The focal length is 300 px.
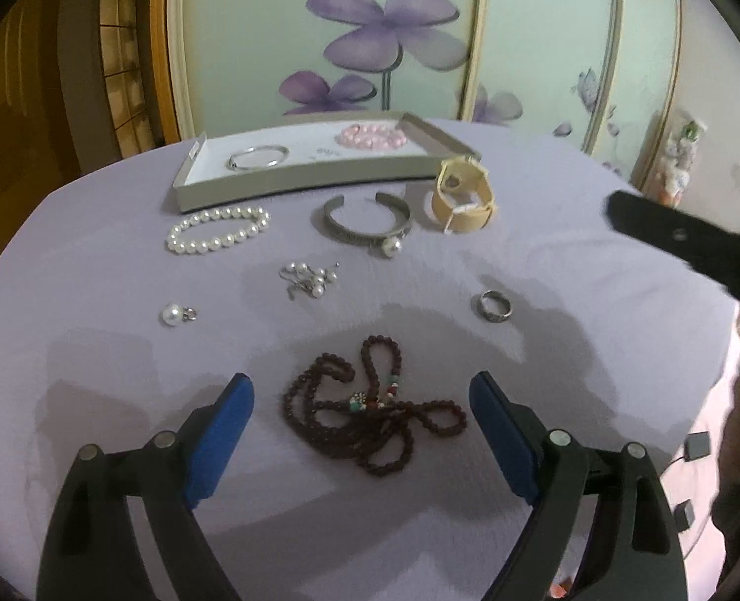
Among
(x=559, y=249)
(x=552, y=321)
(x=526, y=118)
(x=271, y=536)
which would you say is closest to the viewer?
(x=271, y=536)

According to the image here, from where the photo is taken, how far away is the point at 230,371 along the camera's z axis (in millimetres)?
131

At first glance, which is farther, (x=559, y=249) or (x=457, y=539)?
(x=559, y=249)

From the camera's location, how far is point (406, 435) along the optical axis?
11.6cm

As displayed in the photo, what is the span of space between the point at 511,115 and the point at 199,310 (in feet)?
3.847

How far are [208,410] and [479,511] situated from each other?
0.109m

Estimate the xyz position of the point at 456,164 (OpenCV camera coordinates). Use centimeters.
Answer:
(7.5, -11.7, 23.7)

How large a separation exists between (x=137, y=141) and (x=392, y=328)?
3.251 m

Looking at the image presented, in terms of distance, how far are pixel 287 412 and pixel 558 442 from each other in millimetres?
104

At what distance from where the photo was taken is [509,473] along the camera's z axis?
0.072 meters

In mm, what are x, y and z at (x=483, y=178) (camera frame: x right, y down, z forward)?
(101, -109, 241)

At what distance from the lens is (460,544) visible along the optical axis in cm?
8.6

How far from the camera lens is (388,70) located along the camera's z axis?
2.141 feet

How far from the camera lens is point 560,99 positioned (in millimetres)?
845

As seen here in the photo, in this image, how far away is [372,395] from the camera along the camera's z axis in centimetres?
12.6

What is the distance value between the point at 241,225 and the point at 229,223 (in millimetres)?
11

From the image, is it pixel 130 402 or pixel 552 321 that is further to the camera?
pixel 552 321

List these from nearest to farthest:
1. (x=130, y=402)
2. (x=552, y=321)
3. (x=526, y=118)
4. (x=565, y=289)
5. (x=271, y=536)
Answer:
(x=271, y=536) → (x=130, y=402) → (x=552, y=321) → (x=565, y=289) → (x=526, y=118)

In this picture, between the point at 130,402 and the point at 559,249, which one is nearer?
the point at 130,402

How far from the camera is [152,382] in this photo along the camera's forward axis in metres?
0.120

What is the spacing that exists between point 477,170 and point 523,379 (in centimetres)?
18.7

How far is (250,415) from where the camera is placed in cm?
10.7

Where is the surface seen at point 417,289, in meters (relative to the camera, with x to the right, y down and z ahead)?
(0.028, -0.007, 0.176)
